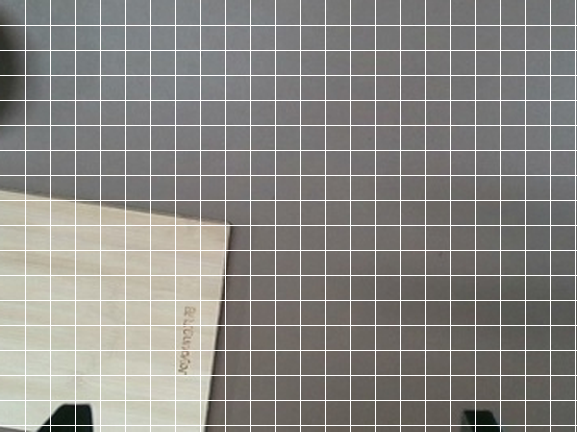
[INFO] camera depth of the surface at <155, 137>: 586 millimeters
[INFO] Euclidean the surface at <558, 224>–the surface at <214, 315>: 338 millimeters
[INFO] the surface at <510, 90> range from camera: 559 millimeters
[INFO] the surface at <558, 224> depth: 577 millimeters
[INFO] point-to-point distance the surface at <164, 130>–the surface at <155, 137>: 11 millimeters
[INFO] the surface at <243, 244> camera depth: 598 millimeters
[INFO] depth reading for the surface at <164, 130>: 584 millimeters
